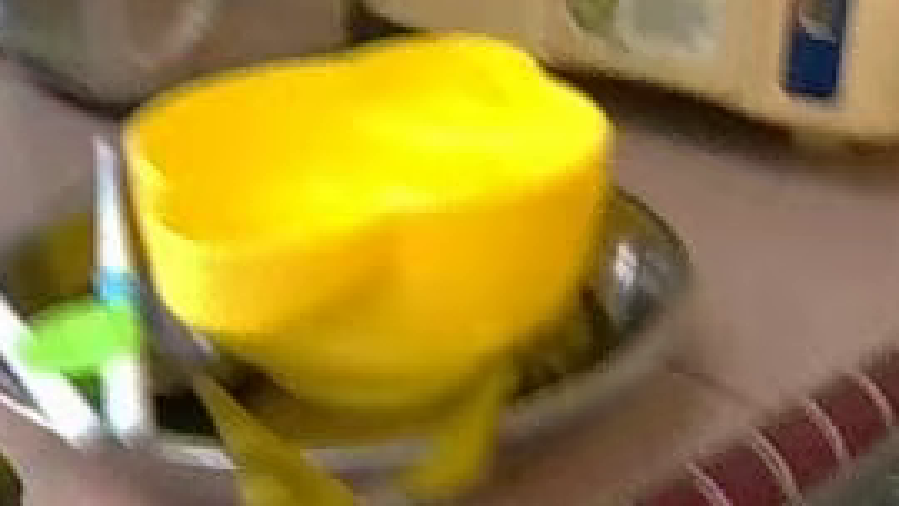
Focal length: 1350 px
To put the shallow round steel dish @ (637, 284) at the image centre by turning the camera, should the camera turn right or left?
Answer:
right
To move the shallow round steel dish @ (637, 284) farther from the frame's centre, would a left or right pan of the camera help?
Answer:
left
